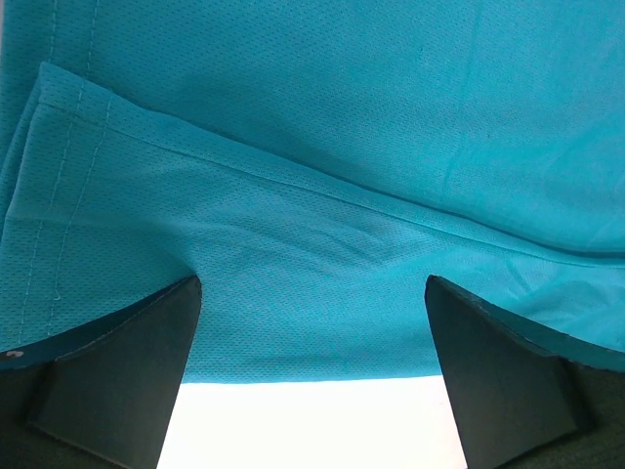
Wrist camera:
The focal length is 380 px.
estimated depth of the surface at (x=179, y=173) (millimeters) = 126
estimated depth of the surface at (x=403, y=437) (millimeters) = 282
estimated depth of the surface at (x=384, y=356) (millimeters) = 214
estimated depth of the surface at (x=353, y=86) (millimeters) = 137
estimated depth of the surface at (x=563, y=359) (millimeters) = 70
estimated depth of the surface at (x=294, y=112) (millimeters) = 135
